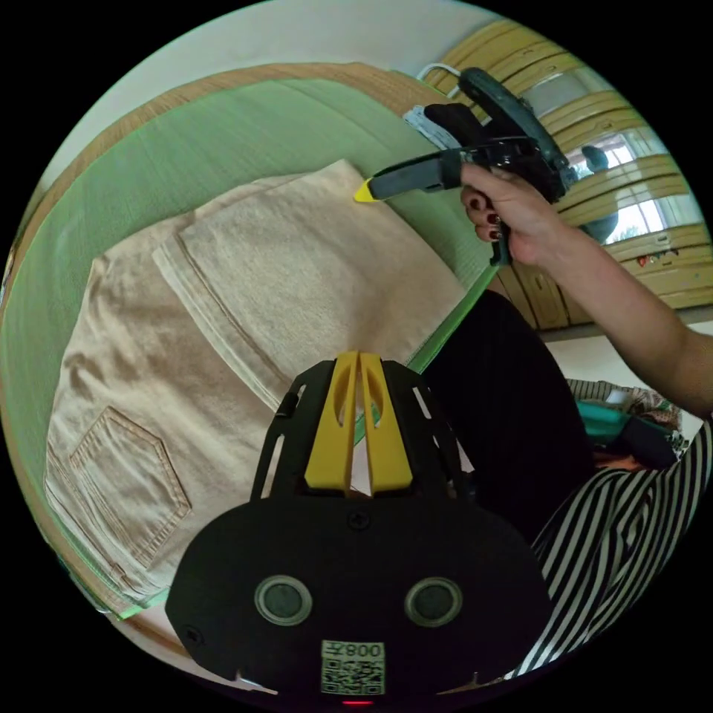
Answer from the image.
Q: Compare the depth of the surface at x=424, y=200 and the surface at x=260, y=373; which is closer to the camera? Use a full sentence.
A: Between the surface at x=260, y=373 and the surface at x=424, y=200, the nearer to the camera turns out to be the surface at x=260, y=373.
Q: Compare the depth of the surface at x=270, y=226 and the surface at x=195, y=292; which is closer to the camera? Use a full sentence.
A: Between the surface at x=195, y=292 and the surface at x=270, y=226, the nearer to the camera turns out to be the surface at x=195, y=292.
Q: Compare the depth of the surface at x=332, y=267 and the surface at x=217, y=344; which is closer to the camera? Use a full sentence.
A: Between the surface at x=217, y=344 and the surface at x=332, y=267, the nearer to the camera turns out to be the surface at x=217, y=344.
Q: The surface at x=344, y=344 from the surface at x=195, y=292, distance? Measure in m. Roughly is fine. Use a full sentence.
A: distance from the surface at x=344, y=344 to the surface at x=195, y=292 is roughly 0.19 metres
